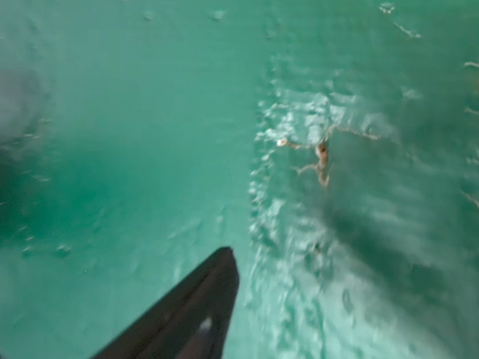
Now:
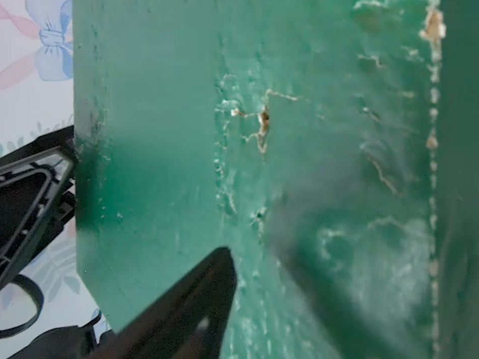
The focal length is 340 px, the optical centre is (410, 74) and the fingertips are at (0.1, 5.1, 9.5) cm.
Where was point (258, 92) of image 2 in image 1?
[319, 125]
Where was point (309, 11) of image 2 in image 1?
[403, 60]
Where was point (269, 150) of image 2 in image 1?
[334, 184]
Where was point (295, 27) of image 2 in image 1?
[383, 72]
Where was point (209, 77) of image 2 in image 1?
[247, 103]
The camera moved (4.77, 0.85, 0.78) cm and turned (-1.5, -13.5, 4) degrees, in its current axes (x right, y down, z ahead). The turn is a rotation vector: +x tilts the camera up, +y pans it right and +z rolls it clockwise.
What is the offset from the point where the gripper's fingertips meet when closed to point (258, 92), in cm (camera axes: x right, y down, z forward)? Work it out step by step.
Match in image 1: (319, 125)
Lens distortion: small
Without the rotation = (319, 125) rotated by (1.5, 13.5, -4) degrees = (405, 118)
Parallax in x = 405 - 258 = 147 px
Pixels from centre = 405 - 410 = -5 px
Depth = (focal length * move right - pixels from centre * move ahead) / parallax = (340 * 4.77 - (-5) * 0.78) / 147 = (1621.8 - (-3.9)) / 147 = 1625.7 / 147 = 11.1 cm
Right of the camera = (x - centre x) * depth / focal length = (258 - 410) * 11.1 / 340 = -5.0 cm
Down from the camera = (y - centre y) * depth / focal length = (92 - 74) * 11.1 / 340 = 0.6 cm
From the fingertips = (right, down, depth) - fingertips = (-5.0, 0.6, 11.1) - (0.1, 5.1, 9.5) = (-5.1, -4.5, 1.6) cm
Between the fingers? no
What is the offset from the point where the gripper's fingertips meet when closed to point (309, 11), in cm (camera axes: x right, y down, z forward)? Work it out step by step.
Match in image 1: (403, 60)
Lens distortion: small
Without the rotation = (403, 60) rotated by (1.5, 13.5, -4) degrees = (483, 48)
Parallax in x = 483 - 309 = 174 px
Pixels from centre = 483 - 410 = 73 px
Depth = (focal length * move right - pixels from centre * move ahead) / parallax = (340 * 4.77 - 73 * 0.78) / 174 = (1621.8 - 56.94) / 174 = 1564.86 / 174 = 9.0 cm
Right of the camera ≈ -2.7 cm
Down from the camera ≈ -1.5 cm
From the fingertips = (right, down, depth) - fingertips = (-2.7, -1.5, 9.0) - (0.1, 5.1, 9.5) = (-2.8, -6.6, -0.5) cm
Between the fingers? no
